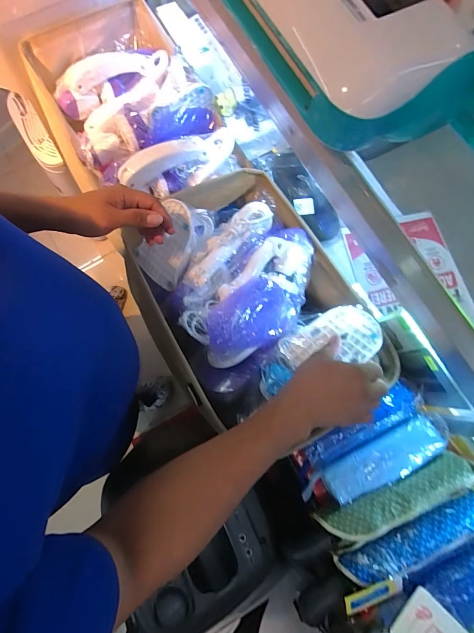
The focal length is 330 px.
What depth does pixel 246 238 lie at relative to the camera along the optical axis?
0.540 meters

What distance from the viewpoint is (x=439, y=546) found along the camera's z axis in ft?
1.599

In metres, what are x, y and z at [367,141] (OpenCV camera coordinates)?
(0.153, -0.220, 0.424)

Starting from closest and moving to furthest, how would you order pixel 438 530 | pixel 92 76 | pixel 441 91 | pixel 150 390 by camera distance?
pixel 441 91 < pixel 438 530 < pixel 92 76 < pixel 150 390

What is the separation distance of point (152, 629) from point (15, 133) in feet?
5.747

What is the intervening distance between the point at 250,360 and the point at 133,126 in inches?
17.74

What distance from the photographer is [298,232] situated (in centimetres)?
55.3

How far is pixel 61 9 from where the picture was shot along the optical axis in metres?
0.612

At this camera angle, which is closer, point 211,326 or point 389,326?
point 211,326

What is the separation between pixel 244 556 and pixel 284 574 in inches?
7.36

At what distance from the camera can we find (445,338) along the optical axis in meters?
0.479

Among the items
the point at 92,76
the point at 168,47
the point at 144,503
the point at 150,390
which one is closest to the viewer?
the point at 144,503

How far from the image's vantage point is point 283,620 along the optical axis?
0.598 m

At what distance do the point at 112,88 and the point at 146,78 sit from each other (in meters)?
0.075

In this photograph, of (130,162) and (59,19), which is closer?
(130,162)

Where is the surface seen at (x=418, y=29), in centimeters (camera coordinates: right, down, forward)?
(18.9, -31.2, 37.1)

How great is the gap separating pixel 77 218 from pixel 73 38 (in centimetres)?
53.8

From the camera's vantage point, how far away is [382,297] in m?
0.713

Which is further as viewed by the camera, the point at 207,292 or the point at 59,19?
the point at 59,19

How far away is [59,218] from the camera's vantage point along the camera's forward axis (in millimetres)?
394

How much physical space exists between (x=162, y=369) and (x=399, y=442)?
97.2 centimetres

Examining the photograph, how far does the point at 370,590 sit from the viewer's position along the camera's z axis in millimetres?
456

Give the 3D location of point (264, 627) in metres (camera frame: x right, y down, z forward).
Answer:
(0.034, 0.497, 0.582)
